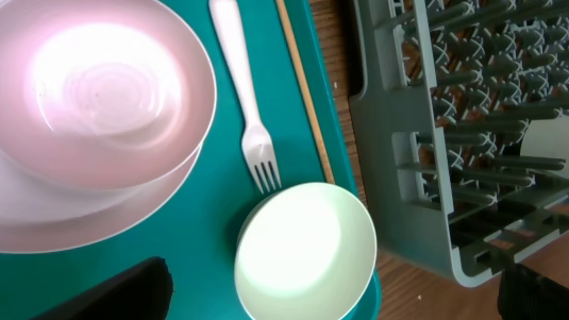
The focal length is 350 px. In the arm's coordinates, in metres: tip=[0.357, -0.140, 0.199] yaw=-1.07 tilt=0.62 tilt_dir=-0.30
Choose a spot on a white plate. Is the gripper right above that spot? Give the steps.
White plate: pixel (59, 222)
Spot straight below the gripper: (218, 185)
Error right in the picture: about -0.103 m
Error up in the picture: about -0.019 m
Picture right, in the arm's axes = (cos(yaw), sin(yaw)) = (cos(-1.07), sin(-1.07)) = (0.480, -0.877)
Picture up, in the arm's axes = (-sin(yaw), cos(yaw)) = (0.877, 0.480)
Move = error right * picture right + error up * picture up = -0.103 * (0.480, -0.877) + (-0.019) * (0.877, 0.480) = (-0.066, 0.081) m
New position = tip + move = (0.357, -0.140) + (-0.066, 0.081) = (0.291, -0.059) m
Length of the move = sqrt((-0.066)^2 + 0.081^2) = 0.104 m
Lined up (within 0.02 m)? 0.104 >= 0.02, so no
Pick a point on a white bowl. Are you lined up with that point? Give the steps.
White bowl: pixel (305, 257)
Spot straight below the gripper: (218, 185)
Error right in the picture: about 0.074 m
Error up in the picture: about -0.068 m
Picture right, in the arm's axes = (cos(yaw), sin(yaw)) = (cos(-1.07), sin(-1.07)) = (0.480, -0.877)
Picture up, in the arm's axes = (-sin(yaw), cos(yaw)) = (0.877, 0.480)
Move = error right * picture right + error up * picture up = 0.074 * (0.480, -0.877) + (-0.068) * (0.877, 0.480) = (-0.024, -0.098) m
New position = tip + move = (0.357, -0.140) + (-0.024, -0.098) = (0.333, -0.238) m
Length of the move = sqrt((-0.024)^2 + (-0.098)^2) = 0.101 m
Lined up (within 0.02 m)? 0.101 >= 0.02, so no
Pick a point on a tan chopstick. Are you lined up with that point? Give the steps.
Tan chopstick: pixel (298, 68)
Spot straight below the gripper: (218, 185)
Error right in the picture: about 0.065 m
Error up in the picture: about 0.099 m
Picture right, in the arm's axes = (cos(yaw), sin(yaw)) = (cos(-1.07), sin(-1.07)) = (0.480, -0.877)
Picture up, in the arm's axes = (-sin(yaw), cos(yaw)) = (0.877, 0.480)
Move = error right * picture right + error up * picture up = 0.065 * (0.480, -0.877) + 0.099 * (0.877, 0.480) = (0.118, -0.009) m
New position = tip + move = (0.357, -0.140) + (0.118, -0.009) = (0.475, -0.149) m
Length of the move = sqrt(0.118^2 + (-0.009)^2) = 0.118 m
Lined up (within 0.02 m)? 0.118 >= 0.02, so no
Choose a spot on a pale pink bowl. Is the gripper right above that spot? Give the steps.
Pale pink bowl: pixel (96, 80)
Spot straight below the gripper: (218, 185)
Error right in the picture: about -0.081 m
Error up in the picture: about 0.076 m
Picture right, in the arm's axes = (cos(yaw), sin(yaw)) = (cos(-1.07), sin(-1.07)) = (0.480, -0.877)
Picture up, in the arm's axes = (-sin(yaw), cos(yaw)) = (0.877, 0.480)
Move = error right * picture right + error up * picture up = -0.081 * (0.480, -0.877) + 0.076 * (0.877, 0.480) = (0.028, 0.108) m
New position = tip + move = (0.357, -0.140) + (0.028, 0.108) = (0.385, -0.032) m
Length of the move = sqrt(0.028^2 + 0.108^2) = 0.112 m
Lined up (within 0.02 m)? 0.112 >= 0.02, so no
